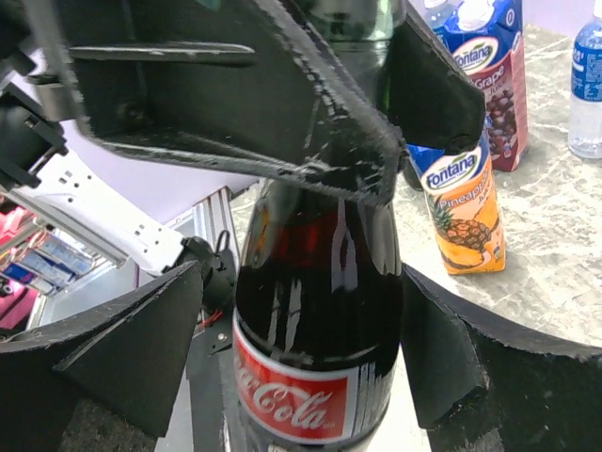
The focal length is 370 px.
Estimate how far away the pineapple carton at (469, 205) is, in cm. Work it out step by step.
Actual size ≈ 6.6 cm
Endpoints: (430, 212), (496, 201)
Size in the image = √((496 − 430)² + (212 − 201)²) = 67 px
Depth = focal length × actual size ÷ size in the image = 370 × 6.6 ÷ 67 = 36.4 cm
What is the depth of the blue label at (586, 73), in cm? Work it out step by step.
Actual size ≈ 6.2 cm
Endpoints: (586, 47), (586, 100)
Size in the image = 100 − 47 = 53 px
Depth = focal length × actual size ÷ size in the image = 370 × 6.2 ÷ 53 = 43.3 cm
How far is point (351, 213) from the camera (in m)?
0.092
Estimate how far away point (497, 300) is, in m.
0.439
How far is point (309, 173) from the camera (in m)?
0.073
